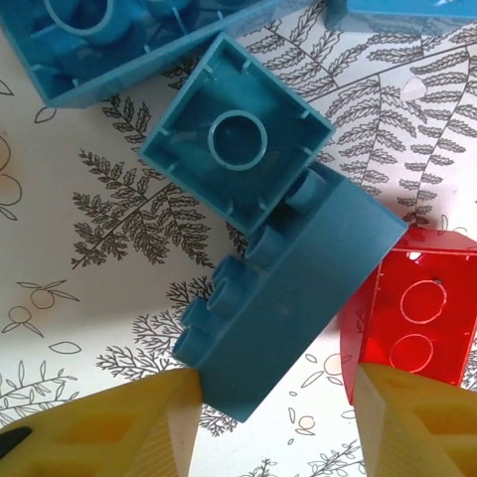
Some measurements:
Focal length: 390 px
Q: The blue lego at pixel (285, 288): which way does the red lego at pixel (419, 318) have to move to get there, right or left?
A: left
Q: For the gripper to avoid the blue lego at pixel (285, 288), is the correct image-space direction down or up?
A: down
